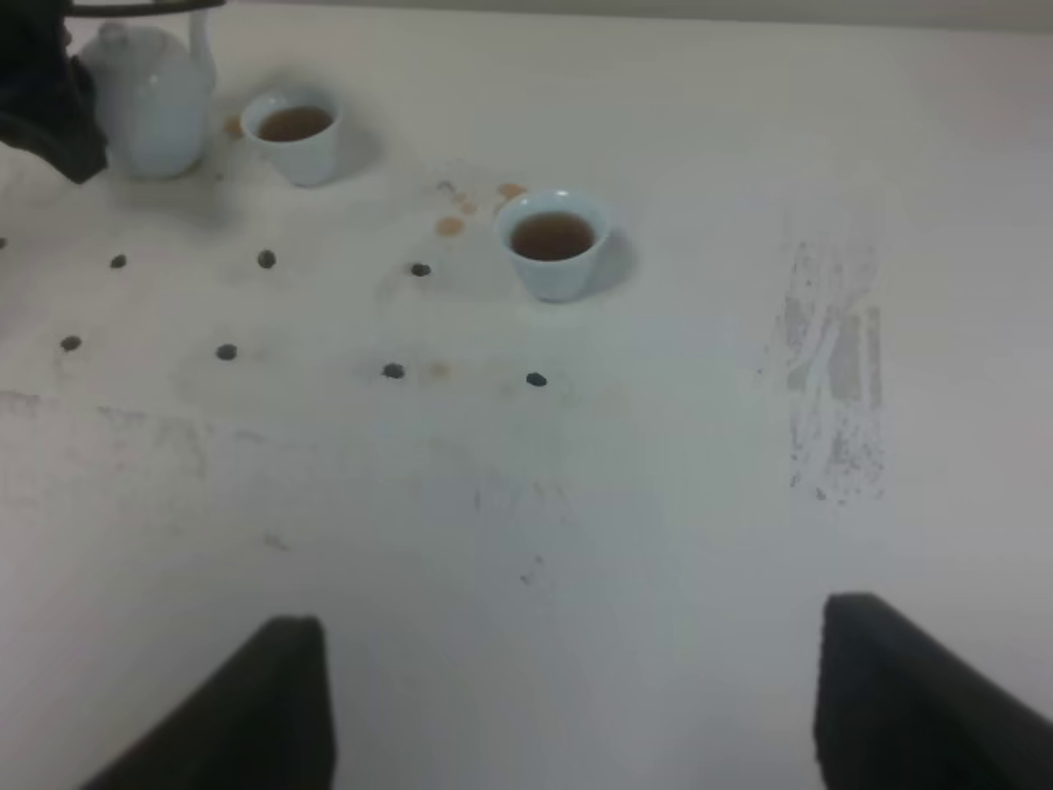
- real distance the teapot at pixel (155,86) to the cup at pixel (308,157): 90 mm.
- width across the cup at pixel (308,157): 58 mm.
